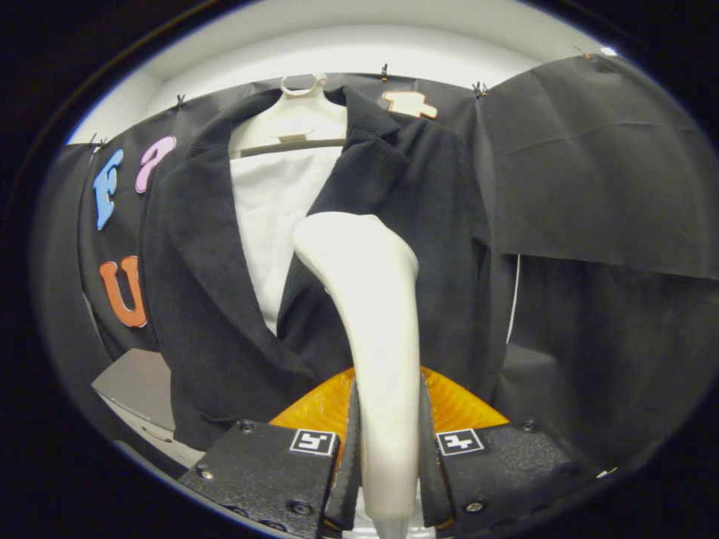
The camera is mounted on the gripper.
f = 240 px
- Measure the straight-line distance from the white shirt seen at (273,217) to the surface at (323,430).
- around 195 mm
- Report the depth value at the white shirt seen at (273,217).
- around 208 mm
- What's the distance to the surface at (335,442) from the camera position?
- around 63 mm
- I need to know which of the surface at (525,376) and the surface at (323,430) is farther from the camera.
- the surface at (525,376)
